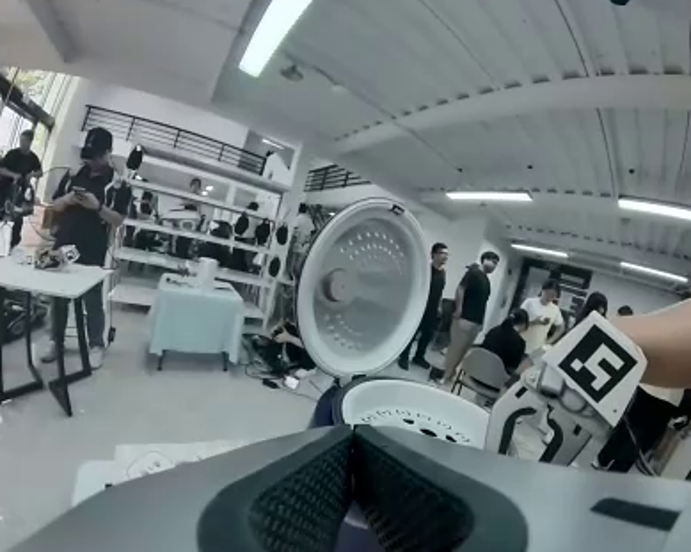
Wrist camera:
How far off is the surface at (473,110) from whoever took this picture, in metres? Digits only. 2.05
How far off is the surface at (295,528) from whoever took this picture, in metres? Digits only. 0.06
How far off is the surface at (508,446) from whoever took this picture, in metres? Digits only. 0.24
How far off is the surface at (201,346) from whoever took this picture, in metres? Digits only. 1.93
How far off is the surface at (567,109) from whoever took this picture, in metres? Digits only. 1.57
